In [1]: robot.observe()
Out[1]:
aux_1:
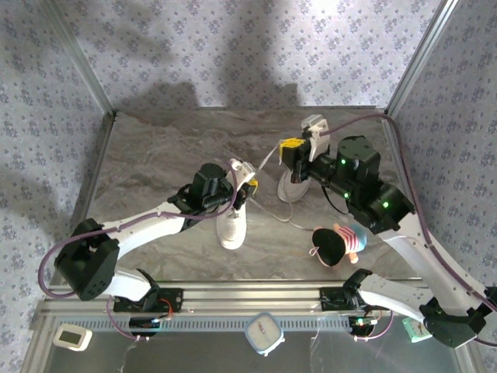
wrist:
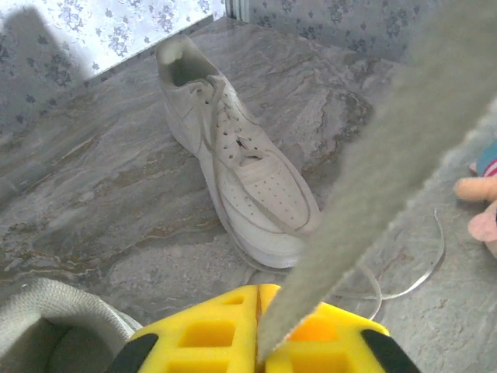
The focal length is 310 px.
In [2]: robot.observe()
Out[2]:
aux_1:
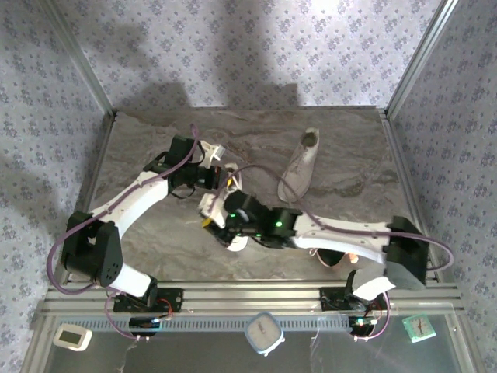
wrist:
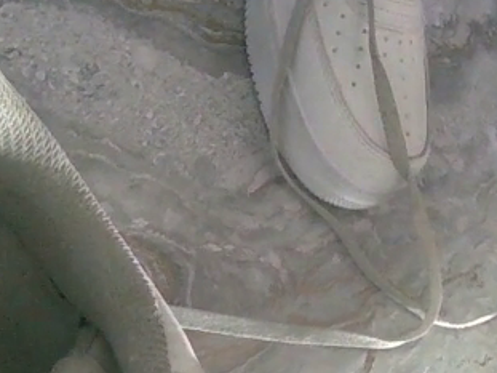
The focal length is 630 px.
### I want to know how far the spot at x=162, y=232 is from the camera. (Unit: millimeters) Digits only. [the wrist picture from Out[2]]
264

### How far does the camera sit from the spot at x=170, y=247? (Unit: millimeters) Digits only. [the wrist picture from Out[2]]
263

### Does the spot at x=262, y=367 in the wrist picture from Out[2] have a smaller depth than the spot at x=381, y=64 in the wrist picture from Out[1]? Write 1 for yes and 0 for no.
1

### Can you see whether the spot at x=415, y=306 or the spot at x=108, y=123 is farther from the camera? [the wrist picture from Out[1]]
spot at x=108, y=123

